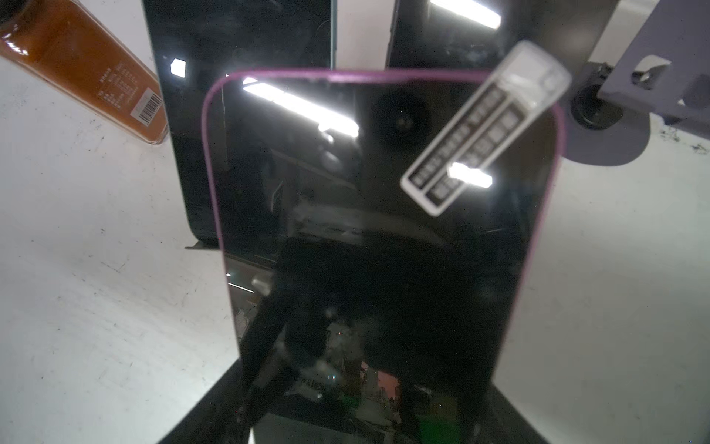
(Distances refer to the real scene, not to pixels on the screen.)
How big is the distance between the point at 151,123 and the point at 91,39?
56mm

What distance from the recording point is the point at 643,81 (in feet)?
0.444

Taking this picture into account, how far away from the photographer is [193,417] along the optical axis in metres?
0.060

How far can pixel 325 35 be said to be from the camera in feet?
0.302

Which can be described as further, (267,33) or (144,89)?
(144,89)

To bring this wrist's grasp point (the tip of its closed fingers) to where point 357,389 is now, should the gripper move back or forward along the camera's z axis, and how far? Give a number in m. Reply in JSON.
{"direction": "back", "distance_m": 0.027}

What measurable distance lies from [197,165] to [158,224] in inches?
4.36

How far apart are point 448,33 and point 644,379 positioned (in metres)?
0.221

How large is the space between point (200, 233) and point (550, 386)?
220 mm

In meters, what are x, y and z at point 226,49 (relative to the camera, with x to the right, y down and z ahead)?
(-0.049, -0.061, 0.095)

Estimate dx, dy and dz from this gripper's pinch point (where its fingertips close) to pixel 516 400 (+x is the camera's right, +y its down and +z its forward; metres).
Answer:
(0.101, 0.055, 0.059)

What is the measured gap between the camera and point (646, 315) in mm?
160

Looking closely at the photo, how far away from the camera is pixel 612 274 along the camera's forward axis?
0.166 meters

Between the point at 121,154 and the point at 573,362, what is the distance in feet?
1.165

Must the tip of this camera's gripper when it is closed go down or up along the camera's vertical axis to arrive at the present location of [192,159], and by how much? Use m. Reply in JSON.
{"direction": "up", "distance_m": 0.075}

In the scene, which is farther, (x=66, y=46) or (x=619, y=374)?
(x=619, y=374)

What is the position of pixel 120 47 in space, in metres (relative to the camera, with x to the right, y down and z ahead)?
(-0.143, -0.098, 0.152)

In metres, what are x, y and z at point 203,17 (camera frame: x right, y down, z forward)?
(-0.056, -0.070, 0.092)

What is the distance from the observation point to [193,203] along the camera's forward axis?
118 mm

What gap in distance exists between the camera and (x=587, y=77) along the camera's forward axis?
19.5 centimetres

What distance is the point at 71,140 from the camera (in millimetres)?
206

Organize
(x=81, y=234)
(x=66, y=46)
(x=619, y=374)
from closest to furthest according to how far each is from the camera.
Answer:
(x=66, y=46), (x=619, y=374), (x=81, y=234)

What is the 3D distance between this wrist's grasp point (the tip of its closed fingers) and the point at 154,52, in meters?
0.135

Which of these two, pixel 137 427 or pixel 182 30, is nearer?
pixel 182 30

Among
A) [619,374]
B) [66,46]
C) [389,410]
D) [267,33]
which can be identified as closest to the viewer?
[389,410]

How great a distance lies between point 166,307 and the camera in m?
0.175

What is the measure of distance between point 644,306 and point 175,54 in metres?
0.288
